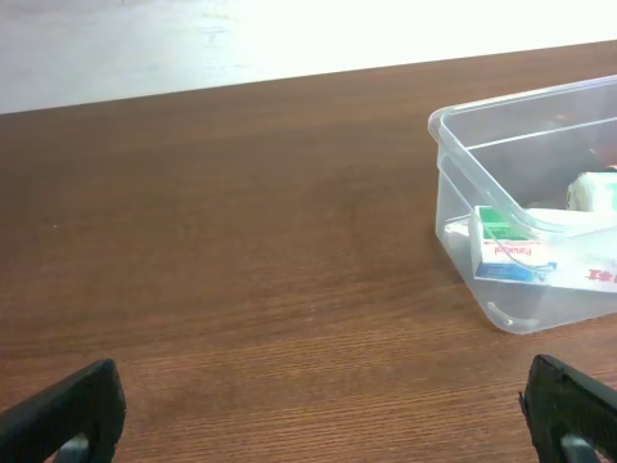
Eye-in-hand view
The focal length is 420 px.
Operator: i need the depth for point (595, 351)
Use mm. Tell me briefly.
Robot: I'd say 240 mm.
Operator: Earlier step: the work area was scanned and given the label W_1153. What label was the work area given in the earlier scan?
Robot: W_1153
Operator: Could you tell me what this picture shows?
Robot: A clear plastic bin with a few packaged items inside sits on the right of a dark brown wooden surface, with two black gripper fingers at the bottom edge.
Operator: Which has more distance from the camera: the box at (577, 252) or point (375, 214)? Tell me briefly.
Robot: The more distant is point (375, 214).
Operator: How far is point (95, 260) from me, looking through this camera, in mm? Tell me briefly.
Robot: It's 351 mm away.
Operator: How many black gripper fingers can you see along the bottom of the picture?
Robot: Two fingers
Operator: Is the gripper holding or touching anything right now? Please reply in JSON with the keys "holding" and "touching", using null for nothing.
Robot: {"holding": null, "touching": null}
Operator: Guess how far point (90, 206) is from the lens. Use mm. Tell me briefly.
Robot: Somewhere near 408 mm.
